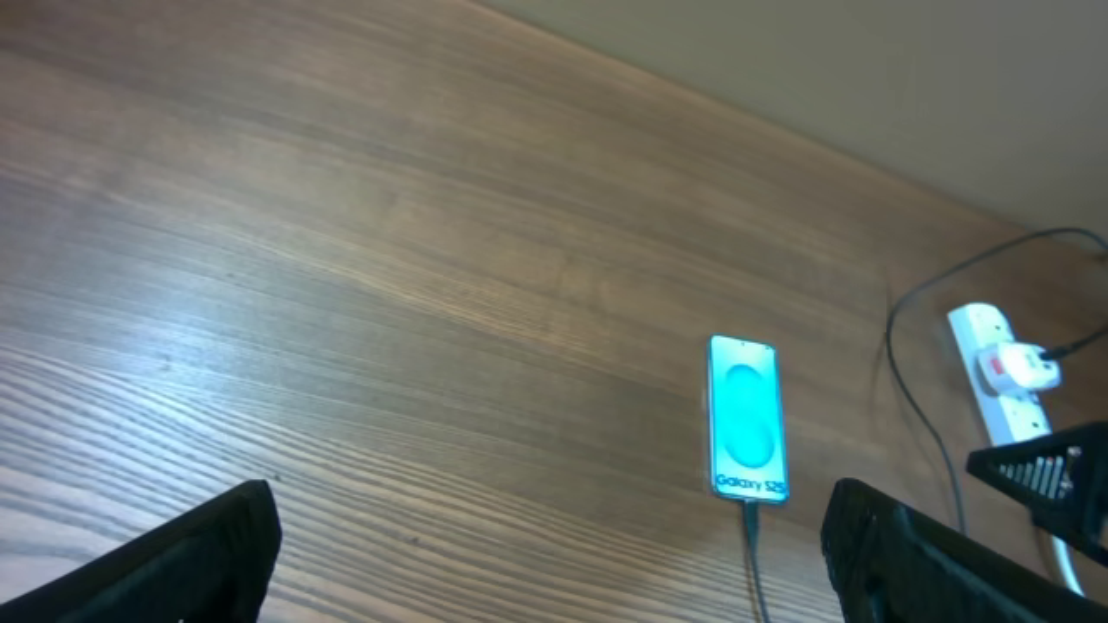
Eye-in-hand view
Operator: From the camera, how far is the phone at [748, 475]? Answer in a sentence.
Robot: The camera is 0.47 m from the phone at [748, 475].
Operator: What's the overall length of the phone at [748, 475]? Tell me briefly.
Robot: Approximately 0.14 m.
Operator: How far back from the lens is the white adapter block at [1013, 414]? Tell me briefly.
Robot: Somewhere near 0.56 m.
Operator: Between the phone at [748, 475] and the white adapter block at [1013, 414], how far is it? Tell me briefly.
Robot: Close to 0.32 m.
